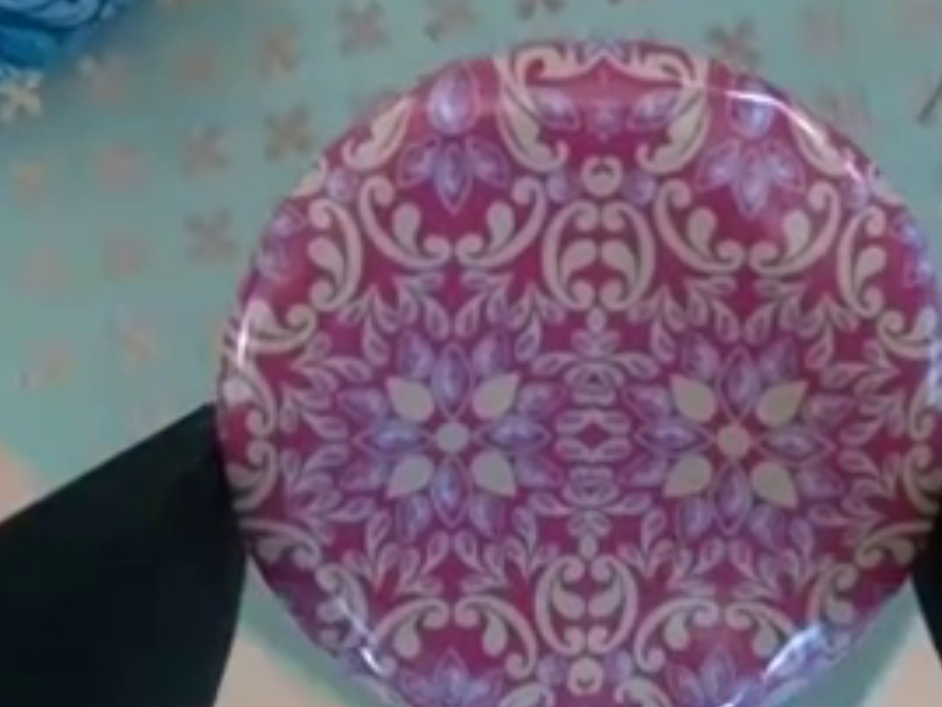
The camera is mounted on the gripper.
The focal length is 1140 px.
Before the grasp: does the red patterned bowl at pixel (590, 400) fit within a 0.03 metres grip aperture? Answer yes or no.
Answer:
No
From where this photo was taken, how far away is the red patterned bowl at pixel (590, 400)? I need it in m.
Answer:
0.091 metres
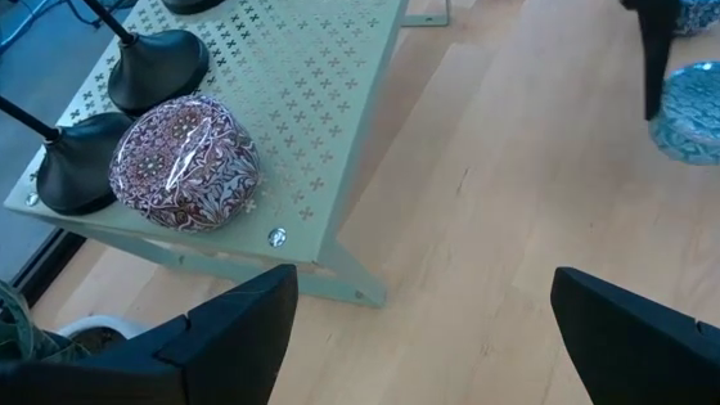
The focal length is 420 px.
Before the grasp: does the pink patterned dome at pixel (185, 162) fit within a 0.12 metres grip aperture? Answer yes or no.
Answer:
Yes
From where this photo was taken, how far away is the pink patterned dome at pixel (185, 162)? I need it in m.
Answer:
0.180 metres
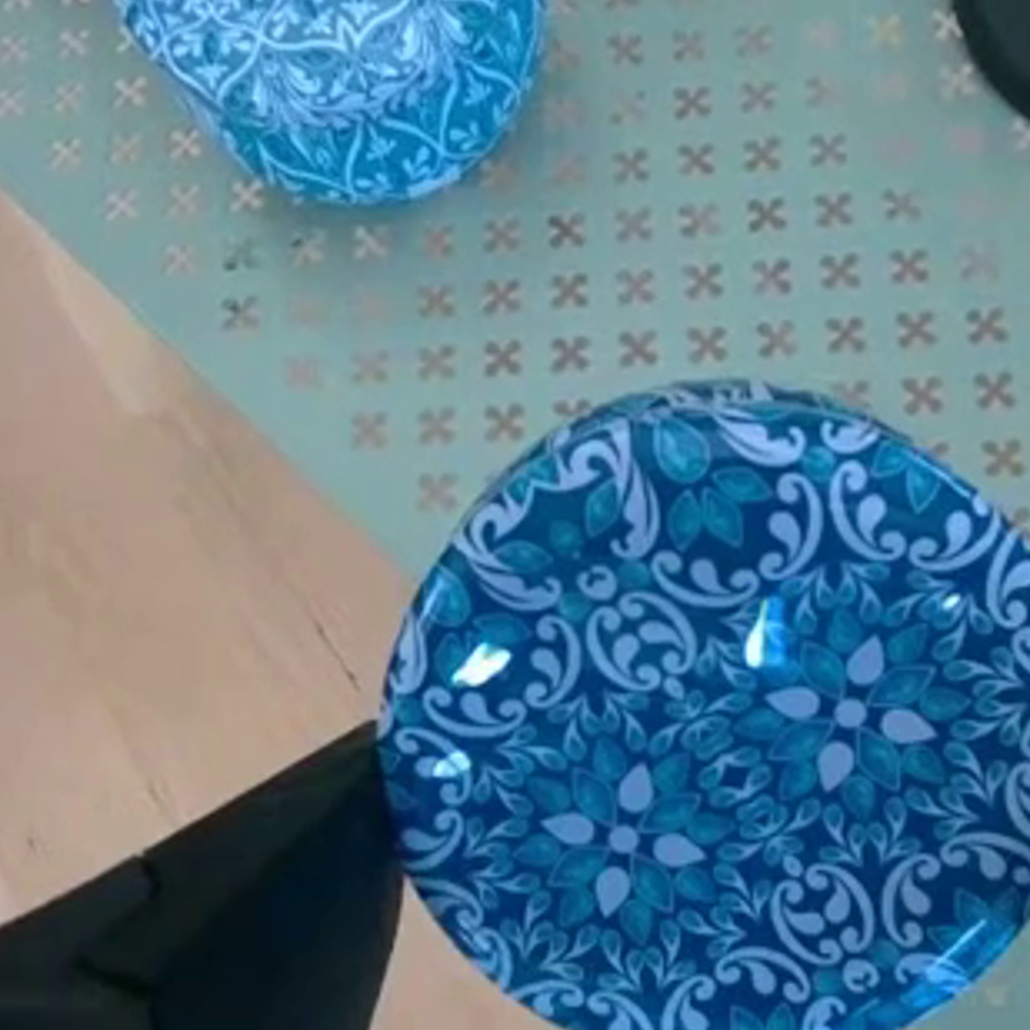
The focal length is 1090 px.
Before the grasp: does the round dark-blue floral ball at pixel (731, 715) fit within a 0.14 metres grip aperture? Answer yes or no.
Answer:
Yes
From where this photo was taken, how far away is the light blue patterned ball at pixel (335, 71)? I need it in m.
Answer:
0.160 metres
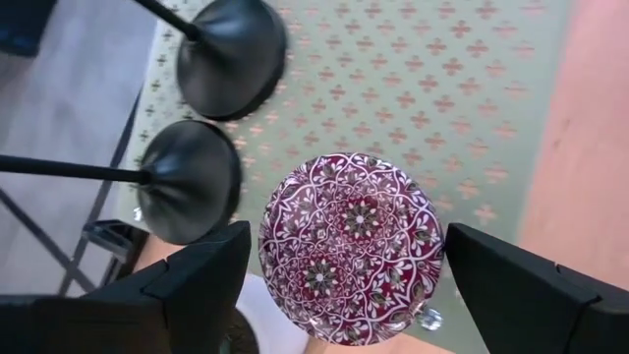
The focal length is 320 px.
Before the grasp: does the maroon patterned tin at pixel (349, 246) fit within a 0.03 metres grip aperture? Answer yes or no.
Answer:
No
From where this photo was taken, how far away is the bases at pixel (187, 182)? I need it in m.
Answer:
0.152 metres
